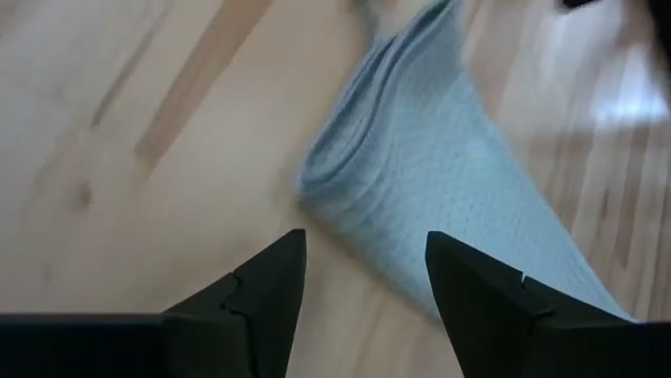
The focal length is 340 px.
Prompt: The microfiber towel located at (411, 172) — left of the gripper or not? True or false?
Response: false

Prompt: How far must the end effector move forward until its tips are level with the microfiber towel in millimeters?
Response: 61 mm ahead.

